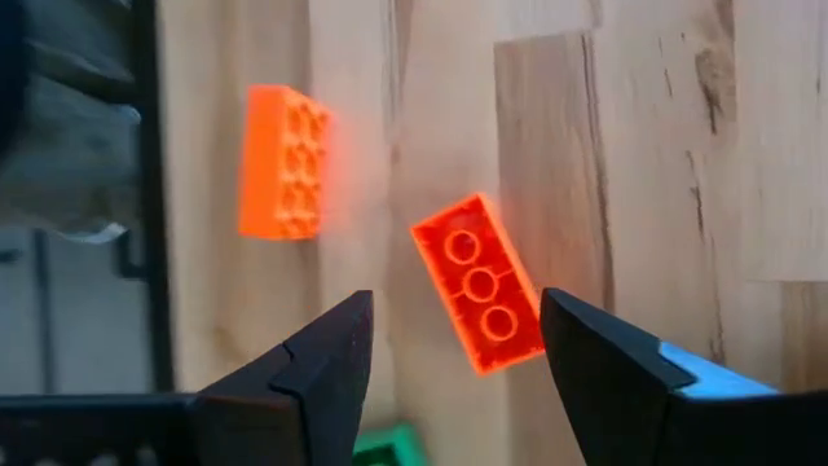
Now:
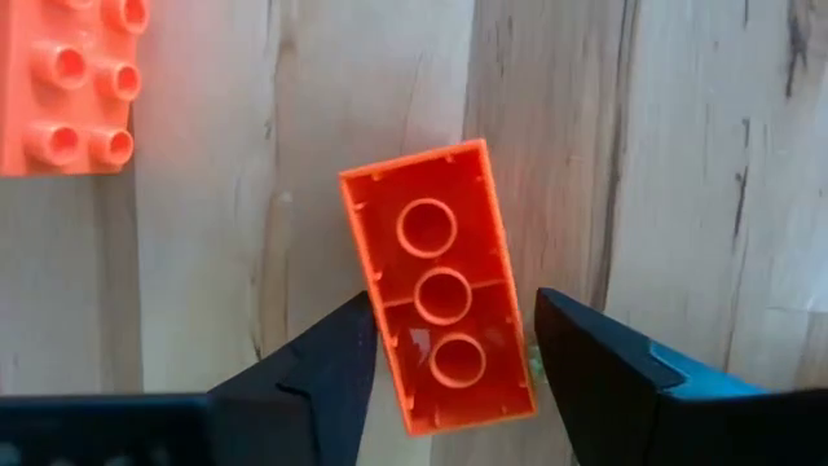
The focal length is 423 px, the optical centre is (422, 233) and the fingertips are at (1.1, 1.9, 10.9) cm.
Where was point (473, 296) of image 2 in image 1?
[498, 282]
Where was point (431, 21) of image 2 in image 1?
[473, 129]
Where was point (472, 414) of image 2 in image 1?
[513, 355]
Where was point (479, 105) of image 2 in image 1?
[507, 172]
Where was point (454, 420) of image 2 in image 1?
[503, 361]
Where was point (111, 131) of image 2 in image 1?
[312, 215]
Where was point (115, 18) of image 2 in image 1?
[312, 158]
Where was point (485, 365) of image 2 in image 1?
[516, 324]
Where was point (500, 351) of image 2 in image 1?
[522, 313]
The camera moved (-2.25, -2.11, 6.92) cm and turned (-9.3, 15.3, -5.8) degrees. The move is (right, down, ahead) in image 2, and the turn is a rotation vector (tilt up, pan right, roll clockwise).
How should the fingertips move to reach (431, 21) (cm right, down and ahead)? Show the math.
In image 1: (473, 129)
Lens distortion: small
With the camera's turn undone = (473, 129) rotated by (9.3, -15.3, 5.8) degrees = (374, 52)
Shift in x = 374 - 431 = -57 px
Pixels from centre = 374 - 422 = -48 px
Depth = (focal length * move right - pixels from centre * move ahead) / shift = (423 * (-2.25) - (-48) * 6.92) / (-57) = (-951.75 - (-332.16)) / (-57) = -619.59 / (-57) = 10.9 cm
Right of the camera = (x - centre x) * depth / focal length = (431 - 422) * 10.9 / 423 = 0.2 cm
Down from the camera = (y - centre y) * depth / focal length = (21 - 233) * 10.9 / 423 = -5.5 cm
From the fingertips = (right, down, depth) - fingertips = (0.2, -5.5, 10.9) - (1.1, 1.9, 10.9) = (-0.9, -7.4, 0.0) cm
Between the fingers? no
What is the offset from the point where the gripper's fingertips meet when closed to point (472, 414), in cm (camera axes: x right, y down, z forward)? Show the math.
In image 1: (513, 355)
Lens distortion: small
With the camera's turn undone = (513, 355) rotated by (9.3, -15.3, 5.8) degrees = (389, 284)
Shift in y = 284 - 414 = -130 px
Pixels from centre = 284 - 233 = 51 px
Depth = (focal length * move down - pixels from centre * move ahead) / shift = (423 * (-2.11) - 51 * 6.92) / (-130) = (-892.53 - 352.92) / (-130) = -1245.45 / (-130) = 9.6 cm
Right of the camera = (x - centre x) * depth / focal length = (472 - 422) * 9.6 / 423 = 1.1 cm
Down from the camera = (y - centre y) * depth / focal length = (414 - 233) * 9.6 / 423 = 4.1 cm
From the fingertips = (right, down, depth) - fingertips = (1.1, 4.1, 9.6) - (1.1, 1.9, 10.9) = (0.0, 2.2, -1.3) cm
Between the fingers? maybe
